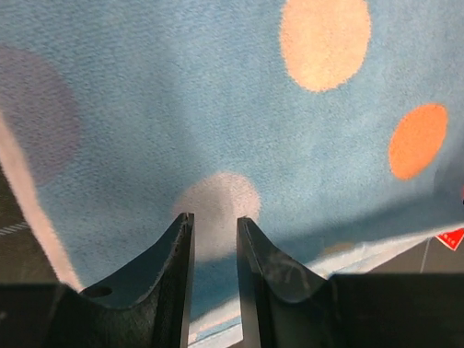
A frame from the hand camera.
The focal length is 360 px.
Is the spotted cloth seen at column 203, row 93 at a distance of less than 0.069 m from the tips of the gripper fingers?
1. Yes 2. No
1. Yes
